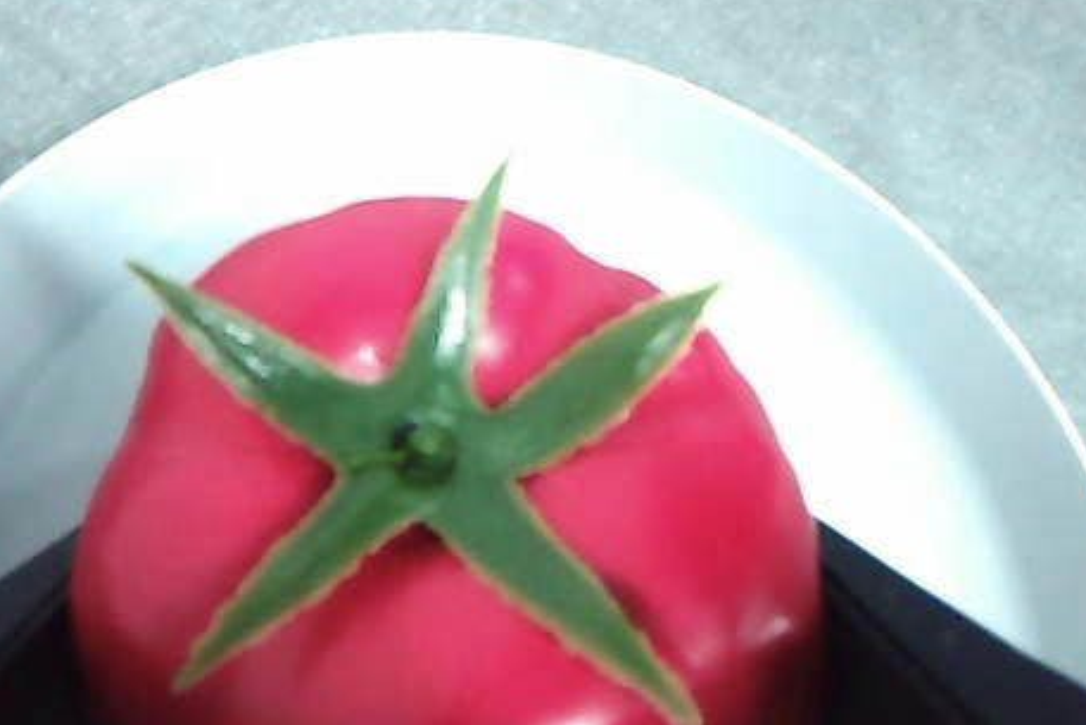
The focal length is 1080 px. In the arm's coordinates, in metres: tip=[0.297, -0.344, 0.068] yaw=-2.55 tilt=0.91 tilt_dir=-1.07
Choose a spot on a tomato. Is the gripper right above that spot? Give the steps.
Tomato: at (445, 614)
Going straight down, the gripper lands at: (459, 531)
Gap right in the picture ≈ -0.004 m
Gap up in the picture ≈ -0.015 m
Picture right, in the arm's axes = (cos(yaw), sin(yaw)) = (cos(-2.55), sin(-2.55)) = (-0.830, -0.558)
Picture up, in the arm's axes = (-sin(yaw), cos(yaw)) = (0.558, -0.830)
Move = gap right × picture right + gap up × picture up = -0.004 × (-0.830, -0.558) + (-0.015) × (0.558, -0.830) = (-0.005, 0.015) m
Target = tip + move = (0.297, -0.344) + (-0.005, 0.015) = (0.292, -0.329) m
Distance to move = √((-0.005)² + 0.015²) = 0.016 m
Lined up (within 0.02 m)? 0.016 < 0.02, so yes
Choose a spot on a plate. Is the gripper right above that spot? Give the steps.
Plate: at (908, 345)
Going straight down, the gripper lands at: (459, 531)
Gap right in the picture ≈ 0.079 m
Gap up in the picture ≈ 0.044 m
Picture right, in the arm's axes = (cos(yaw), sin(yaw)) = (cos(-2.55), sin(-2.55)) = (-0.830, -0.558)
Picture up, in the arm's axes = (-sin(yaw), cos(yaw)) = (0.558, -0.830)
Move = gap right × picture right + gap up × picture up = 0.079 × (-0.830, -0.558) + 0.044 × (0.558, -0.830) = (-0.041, -0.081) m
Target = tip + move = (0.297, -0.344) + (-0.041, -0.081) = (0.256, -0.425) m
Distance to move = √((-0.041)² + (-0.081)²) = 0.091 m
Lined up (within 0.02 m)? 0.091 ≥ 0.02, so no
